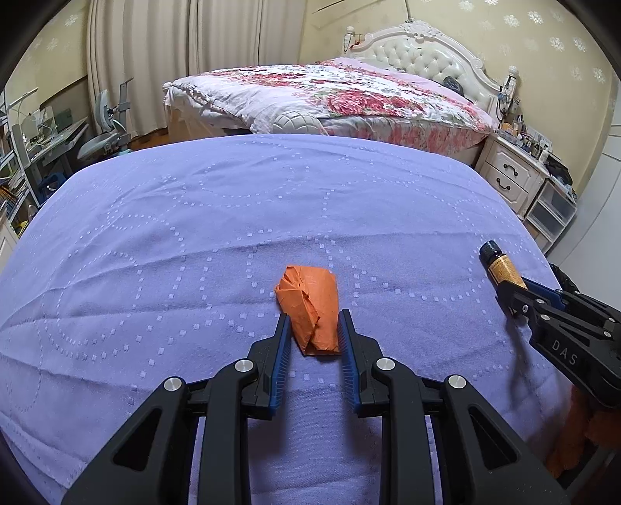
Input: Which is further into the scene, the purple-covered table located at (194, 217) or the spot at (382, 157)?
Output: spot at (382, 157)
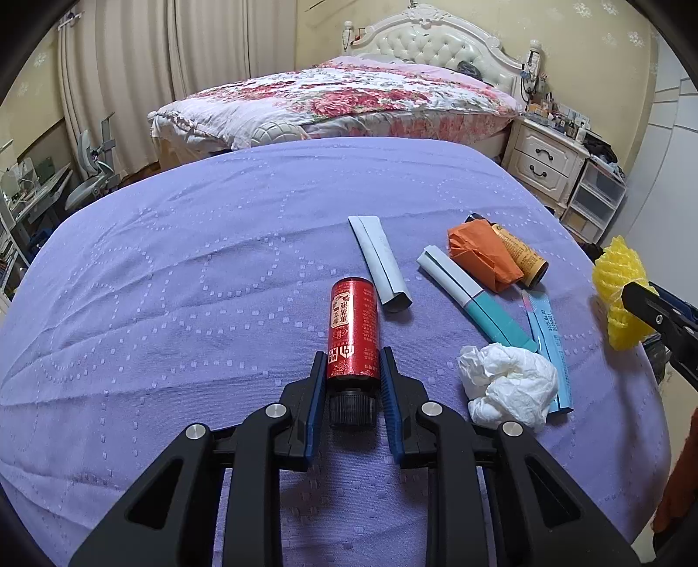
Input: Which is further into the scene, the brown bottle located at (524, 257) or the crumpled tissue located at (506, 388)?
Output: brown bottle
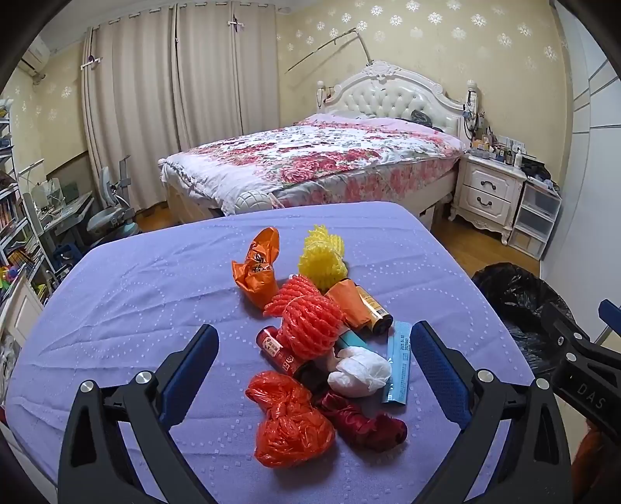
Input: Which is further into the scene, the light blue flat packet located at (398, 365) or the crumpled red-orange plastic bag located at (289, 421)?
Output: light blue flat packet
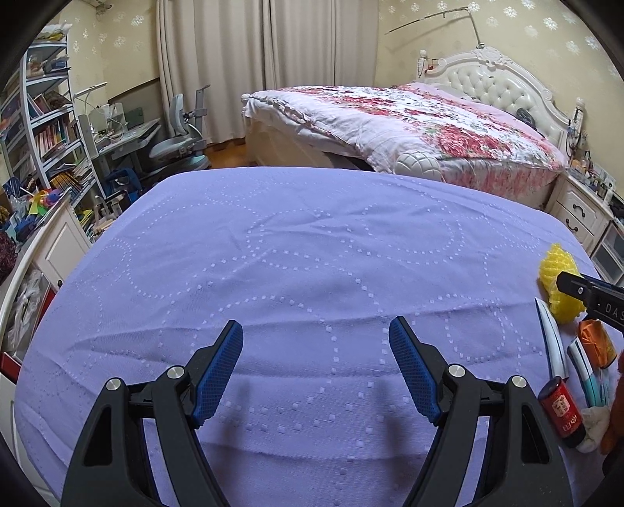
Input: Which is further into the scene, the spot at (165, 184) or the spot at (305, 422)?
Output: spot at (165, 184)
